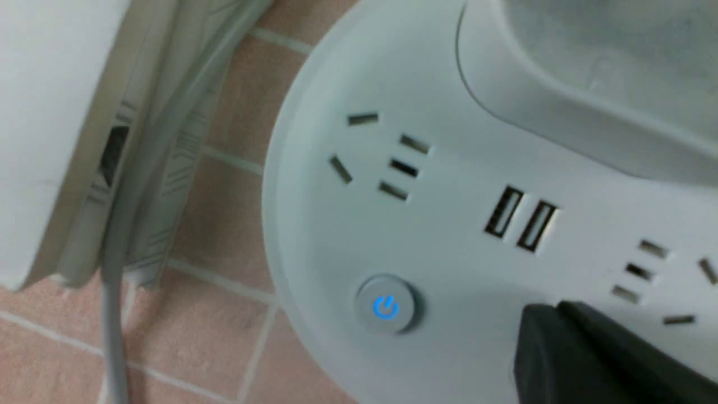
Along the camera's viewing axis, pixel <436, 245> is 5 inches out.
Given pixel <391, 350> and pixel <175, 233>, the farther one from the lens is pixel <175, 233>.
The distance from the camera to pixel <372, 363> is 5 inches.
